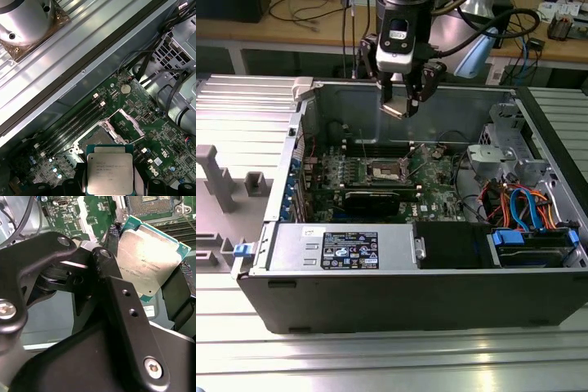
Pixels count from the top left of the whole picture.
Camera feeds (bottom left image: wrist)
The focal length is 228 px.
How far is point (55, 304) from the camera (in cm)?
29.3
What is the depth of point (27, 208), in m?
0.26
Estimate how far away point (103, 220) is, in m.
0.31
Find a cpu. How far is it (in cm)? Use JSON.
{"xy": [149, 262], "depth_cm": 14.7}
